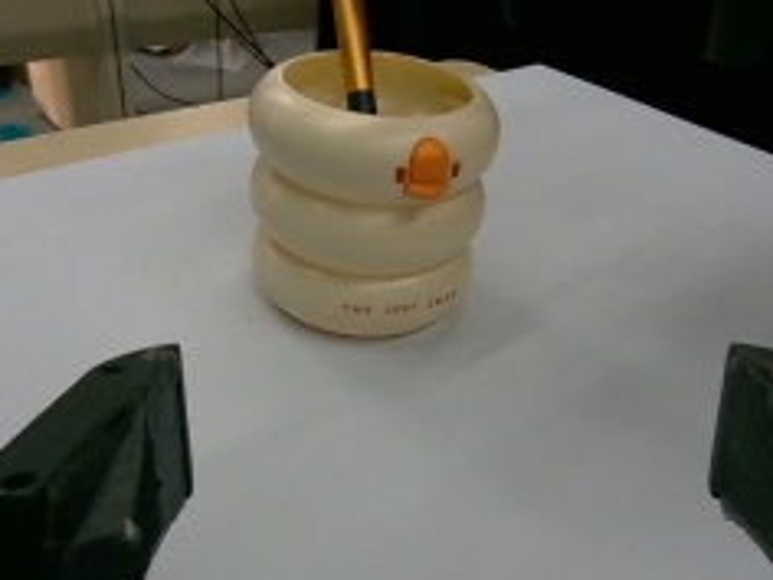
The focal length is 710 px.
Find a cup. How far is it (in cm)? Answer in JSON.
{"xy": [368, 201], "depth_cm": 26.9}
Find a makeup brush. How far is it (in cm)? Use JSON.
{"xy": [352, 11], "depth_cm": 30.5}
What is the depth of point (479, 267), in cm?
37.7
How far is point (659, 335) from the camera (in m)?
0.34
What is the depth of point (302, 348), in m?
0.31
